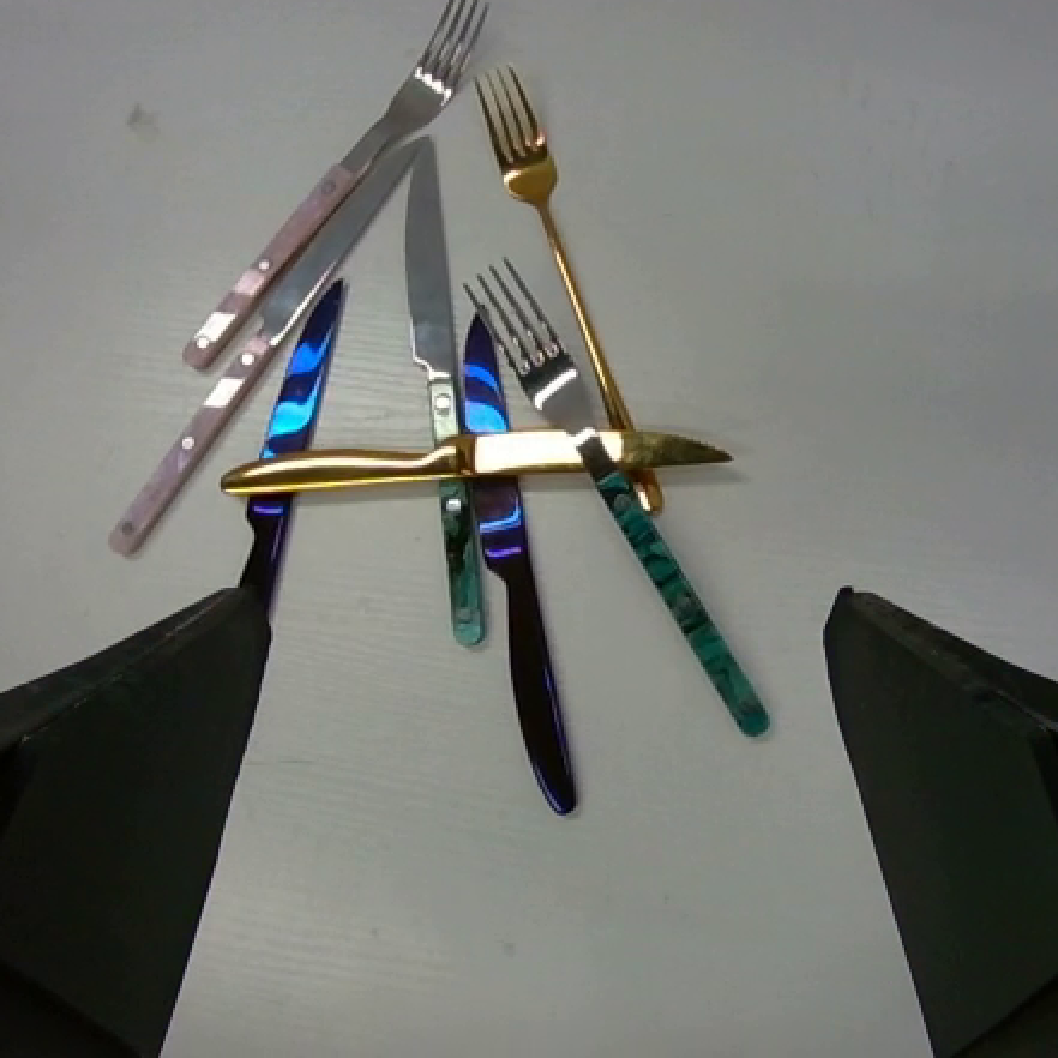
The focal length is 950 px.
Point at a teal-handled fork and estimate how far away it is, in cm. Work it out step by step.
Pixel: (512, 315)
Edges: (487, 272), (760, 732)
Size in the image = √((760 − 487)² + (732 − 272)²) = 535 px
True size ≈ 22.5 cm
Distance from the camera = focal length × true size / size in the image = 950 × 22.5 / 535 = 40.0 cm
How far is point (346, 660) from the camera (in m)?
0.393
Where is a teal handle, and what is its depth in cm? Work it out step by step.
Pixel: (730, 684)
Edges: (605, 475), (761, 732)
Size in the image = √((761 − 605)² + (732 − 475)²) = 301 px
True size ≈ 11.6 cm
Distance from the camera = focal length × true size / size in the image = 950 × 11.6 / 301 = 36.6 cm
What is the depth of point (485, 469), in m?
0.395
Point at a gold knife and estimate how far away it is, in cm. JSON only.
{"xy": [524, 452], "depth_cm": 39.4}
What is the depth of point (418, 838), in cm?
37.3
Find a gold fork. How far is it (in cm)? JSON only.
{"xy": [529, 169], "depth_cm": 42.8}
